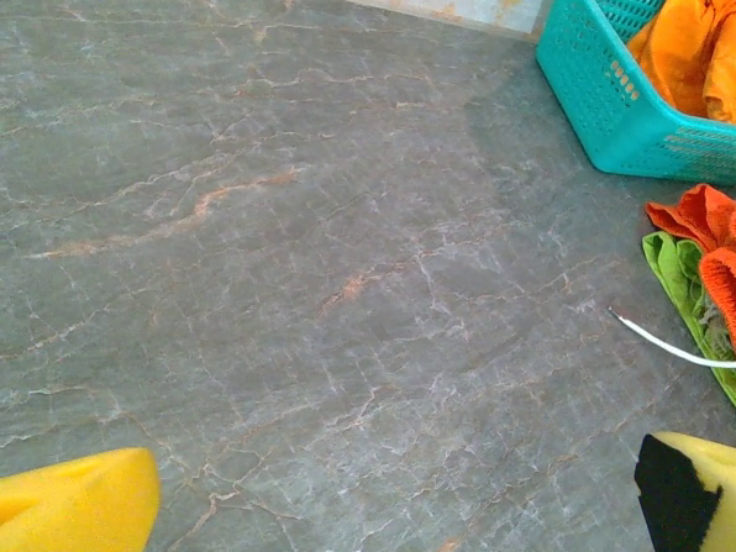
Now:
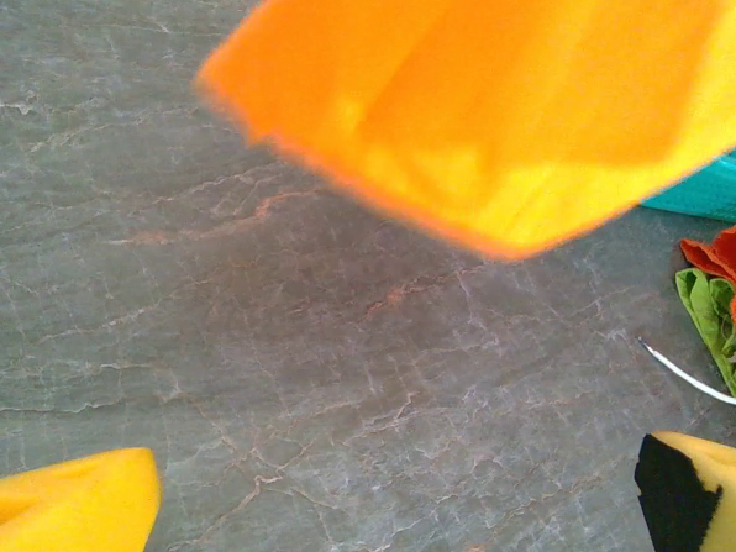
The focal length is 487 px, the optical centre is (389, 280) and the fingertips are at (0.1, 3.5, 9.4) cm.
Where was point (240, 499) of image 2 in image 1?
[194, 520]
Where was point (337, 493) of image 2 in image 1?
[301, 502]
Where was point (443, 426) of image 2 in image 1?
[411, 419]
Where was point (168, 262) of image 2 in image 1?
[99, 272]
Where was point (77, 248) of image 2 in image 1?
out of view
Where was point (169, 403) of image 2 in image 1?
[109, 425]
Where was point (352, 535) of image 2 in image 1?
[319, 544]
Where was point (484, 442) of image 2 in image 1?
[455, 432]
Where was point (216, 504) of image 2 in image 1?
[168, 529]
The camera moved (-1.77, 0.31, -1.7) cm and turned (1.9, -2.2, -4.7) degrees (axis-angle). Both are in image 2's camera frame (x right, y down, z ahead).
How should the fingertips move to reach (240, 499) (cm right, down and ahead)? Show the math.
Match in image 1: (194, 520)
Lens distortion: small
Corrected for the turn = (194, 520) rotated by (-1.9, 2.2, 4.7) degrees = (193, 520)
Disparity in x = 193 - 240 = -47 px
Pixels from centre = 193 - 389 = -196 px
Depth = (focal length * move right - pixels from centre * move ahead) / disparity = (487 * (-1.77) - (-196) * (-1.7)) / (-47) = (-861.99 - 333.2) / (-47) = -1195.19 / (-47) = 25.4 cm
Right of the camera: about -7.9 cm
Down from the camera: about 11.6 cm
From the fingertips = (right, down, depth) - fingertips = (-7.9, 11.6, 25.4) - (0.1, 3.5, 9.4) = (-8.0, 8.1, 16.0) cm
Would closing now pinch that exact spot? no
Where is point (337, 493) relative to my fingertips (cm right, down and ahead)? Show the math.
Match in image 1: (301, 502)
Lens distortion: small
Corrected for the turn = (301, 502) rotated by (-1.9, 2.2, 4.7) degrees = (300, 513)
Disparity in x = 300 - 337 = -37 px
Pixels from centre = 300 - 389 = -89 px
Depth = (focal length * move right - pixels from centre * move ahead) / disparity = (487 * (-1.77) - (-89) * (-1.7)) / (-37) = (-861.99 - 151.3) / (-37) = -1013.29 / (-37) = 27.4 cm
Right of the camera = (x - centre x) * depth / focal length = (337 - 389) * 27.4 / 487 = -2.9 cm
Down from the camera = (y - centre y) * depth / focal length = (493 - 280) * 27.4 / 487 = 12.0 cm
From the fingertips = (right, down, depth) - fingertips = (-2.9, 12.0, 27.4) - (0.1, 3.5, 9.4) = (-3.0, 8.5, 18.0) cm
Would closing now pinch that exact spot? no
